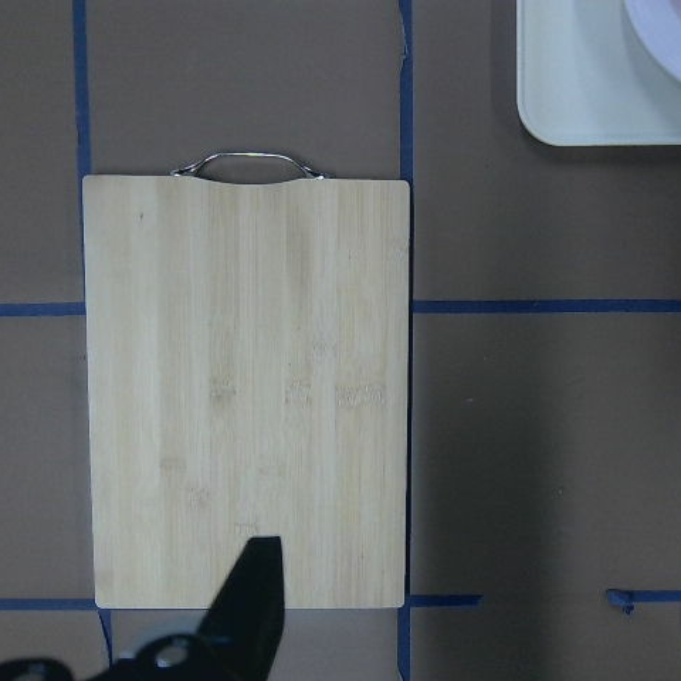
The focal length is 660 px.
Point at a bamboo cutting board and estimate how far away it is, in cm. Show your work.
Position in the image: (248, 305)
Edge pixels: (90, 392), (406, 392)
Size in the image = 406 - 90 = 316 px
Real size: about 24.6 cm
Depth = focal length * real size / size in the image = 660 * 24.6 / 316 = 51.4 cm
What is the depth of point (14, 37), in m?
0.49
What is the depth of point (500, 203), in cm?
50.9
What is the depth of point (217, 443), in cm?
51.5
